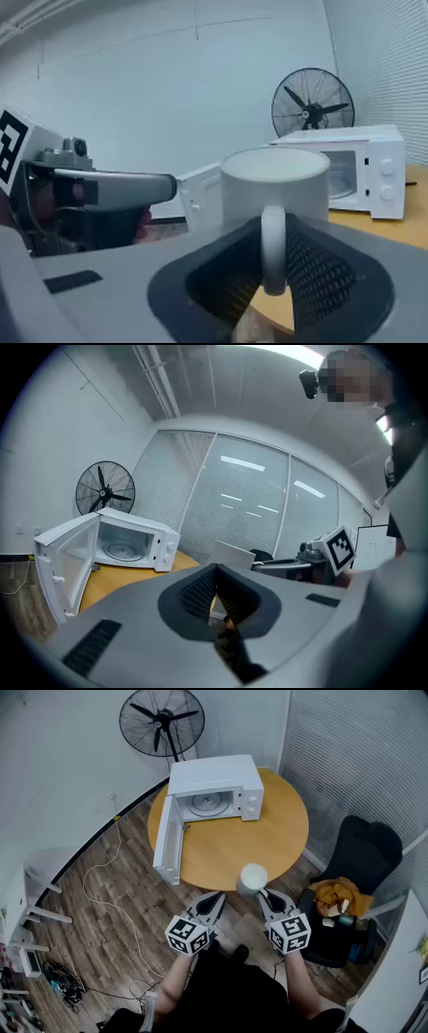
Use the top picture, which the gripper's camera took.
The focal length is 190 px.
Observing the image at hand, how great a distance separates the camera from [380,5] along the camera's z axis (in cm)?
55.1

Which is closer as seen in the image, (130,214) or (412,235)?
(130,214)

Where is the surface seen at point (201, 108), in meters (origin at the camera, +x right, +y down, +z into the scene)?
(-0.149, -0.629, 1.936)

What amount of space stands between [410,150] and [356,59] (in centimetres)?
82.5

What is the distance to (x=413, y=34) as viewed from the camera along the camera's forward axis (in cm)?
42.8

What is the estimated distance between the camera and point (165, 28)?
1.792 m

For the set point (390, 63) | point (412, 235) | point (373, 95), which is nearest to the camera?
point (412, 235)

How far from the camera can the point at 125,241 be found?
19.9 cm

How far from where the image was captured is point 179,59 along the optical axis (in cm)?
185.1

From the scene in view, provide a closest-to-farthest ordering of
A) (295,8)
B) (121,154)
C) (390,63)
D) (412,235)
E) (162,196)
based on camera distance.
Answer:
(162,196), (412,235), (390,63), (295,8), (121,154)

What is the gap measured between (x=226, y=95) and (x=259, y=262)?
1.919 metres

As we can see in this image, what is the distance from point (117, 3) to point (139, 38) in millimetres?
670

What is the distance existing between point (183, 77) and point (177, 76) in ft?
0.240

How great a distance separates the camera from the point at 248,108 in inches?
72.06

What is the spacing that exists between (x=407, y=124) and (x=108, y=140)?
2793mm

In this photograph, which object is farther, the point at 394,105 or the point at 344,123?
the point at 344,123

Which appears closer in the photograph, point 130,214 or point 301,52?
point 130,214

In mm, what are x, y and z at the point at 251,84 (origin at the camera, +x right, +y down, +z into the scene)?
(351, -861, 1757)

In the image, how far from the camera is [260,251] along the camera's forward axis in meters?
0.106

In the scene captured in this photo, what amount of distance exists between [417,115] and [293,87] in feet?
3.307

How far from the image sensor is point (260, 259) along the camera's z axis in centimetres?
10.7

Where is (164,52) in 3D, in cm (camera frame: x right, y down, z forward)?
(-60.6, -123.6, 186.3)

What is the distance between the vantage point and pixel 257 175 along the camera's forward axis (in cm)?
11.8
